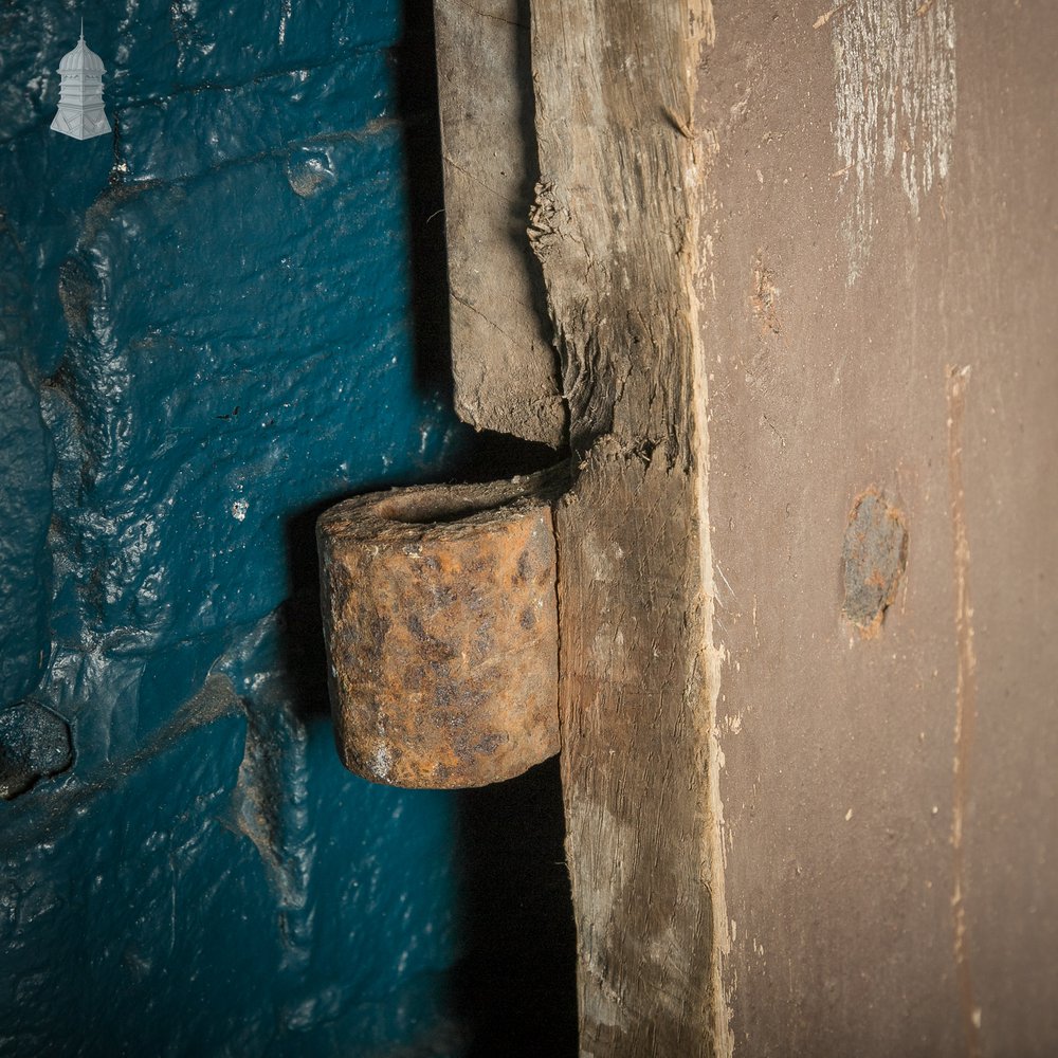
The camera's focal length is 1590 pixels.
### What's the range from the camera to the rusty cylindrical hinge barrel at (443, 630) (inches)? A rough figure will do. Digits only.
11

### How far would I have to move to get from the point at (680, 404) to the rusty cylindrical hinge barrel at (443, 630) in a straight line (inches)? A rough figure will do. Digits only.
2

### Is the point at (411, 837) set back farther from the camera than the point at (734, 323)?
Yes.

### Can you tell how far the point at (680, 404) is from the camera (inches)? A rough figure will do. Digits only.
11

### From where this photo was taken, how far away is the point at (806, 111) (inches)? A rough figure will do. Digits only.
12

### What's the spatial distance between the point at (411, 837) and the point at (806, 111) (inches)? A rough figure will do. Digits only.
7

